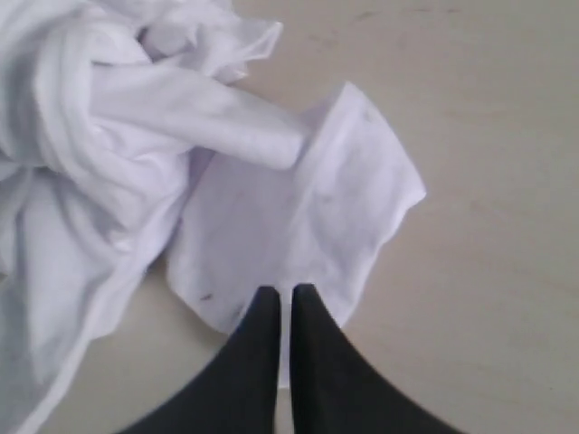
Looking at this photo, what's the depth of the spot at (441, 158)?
Roughly 23.4 centimetres.
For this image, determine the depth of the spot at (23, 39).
About 18.3 centimetres.
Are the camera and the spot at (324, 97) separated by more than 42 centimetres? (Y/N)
N.
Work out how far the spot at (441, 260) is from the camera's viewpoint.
About 22.0 centimetres from the camera.
